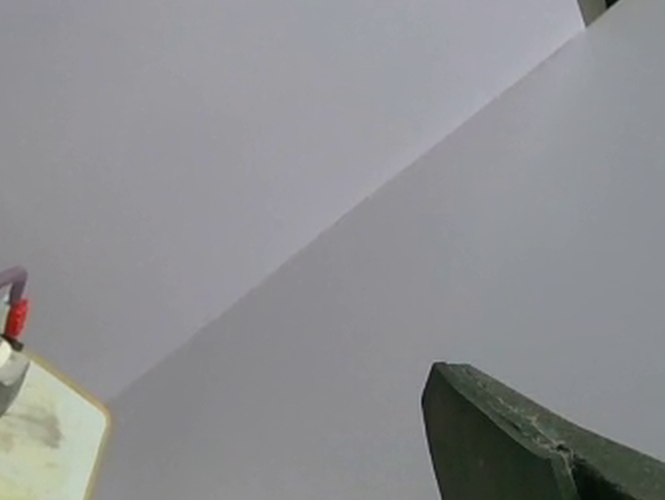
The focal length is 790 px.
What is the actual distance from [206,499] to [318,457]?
0.158 metres

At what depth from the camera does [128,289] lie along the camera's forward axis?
1010 mm

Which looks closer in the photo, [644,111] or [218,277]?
[644,111]

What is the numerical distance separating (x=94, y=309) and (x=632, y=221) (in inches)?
25.70

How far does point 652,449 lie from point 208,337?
0.579 m

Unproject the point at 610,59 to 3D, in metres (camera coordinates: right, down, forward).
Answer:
(0.344, -0.238, 1.044)

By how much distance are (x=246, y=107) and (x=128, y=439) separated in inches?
19.19

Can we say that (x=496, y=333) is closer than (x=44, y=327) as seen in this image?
Yes

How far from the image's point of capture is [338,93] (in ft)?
3.209

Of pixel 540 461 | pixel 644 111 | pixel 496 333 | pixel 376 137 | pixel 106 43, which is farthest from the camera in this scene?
pixel 376 137

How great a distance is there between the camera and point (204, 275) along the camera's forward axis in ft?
3.466

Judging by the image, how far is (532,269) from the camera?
3.057 ft

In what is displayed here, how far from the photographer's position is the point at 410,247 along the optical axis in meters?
1.026

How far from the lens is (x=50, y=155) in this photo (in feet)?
2.786

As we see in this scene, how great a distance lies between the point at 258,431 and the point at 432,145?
1.475 feet

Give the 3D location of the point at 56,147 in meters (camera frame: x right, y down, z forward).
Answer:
(-0.306, -0.115, 0.847)

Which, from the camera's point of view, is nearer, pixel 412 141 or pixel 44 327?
pixel 44 327

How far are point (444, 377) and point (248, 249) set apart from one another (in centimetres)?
92.8

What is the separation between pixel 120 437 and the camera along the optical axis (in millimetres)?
1073

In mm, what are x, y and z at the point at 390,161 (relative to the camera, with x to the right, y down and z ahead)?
(75, -119, 1084)

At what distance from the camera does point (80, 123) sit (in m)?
0.844

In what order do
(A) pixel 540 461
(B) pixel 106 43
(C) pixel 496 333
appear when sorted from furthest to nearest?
(C) pixel 496 333 > (B) pixel 106 43 > (A) pixel 540 461

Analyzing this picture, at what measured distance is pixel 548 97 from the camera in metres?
1.058
